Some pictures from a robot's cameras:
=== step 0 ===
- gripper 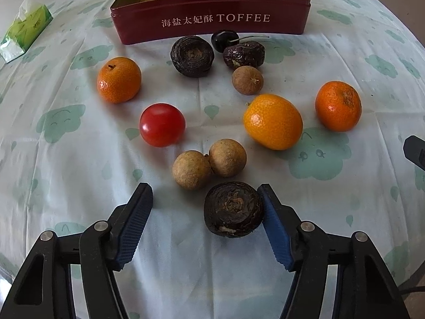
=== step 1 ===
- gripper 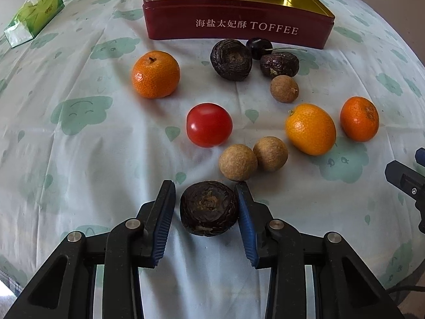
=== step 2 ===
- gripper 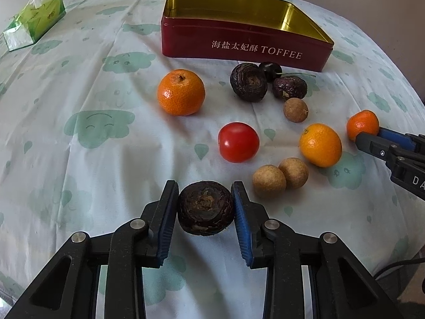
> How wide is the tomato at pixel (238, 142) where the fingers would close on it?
1.2 inches
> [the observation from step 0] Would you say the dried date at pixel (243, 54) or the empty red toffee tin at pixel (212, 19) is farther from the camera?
the empty red toffee tin
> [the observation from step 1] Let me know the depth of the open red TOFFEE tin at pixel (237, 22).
7.5 inches
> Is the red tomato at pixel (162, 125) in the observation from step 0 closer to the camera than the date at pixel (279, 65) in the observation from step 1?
yes
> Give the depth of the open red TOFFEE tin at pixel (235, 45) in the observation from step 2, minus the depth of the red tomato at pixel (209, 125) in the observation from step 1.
3.4 inches
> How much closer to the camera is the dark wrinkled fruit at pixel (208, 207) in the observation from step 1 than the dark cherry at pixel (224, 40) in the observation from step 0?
2.9 inches
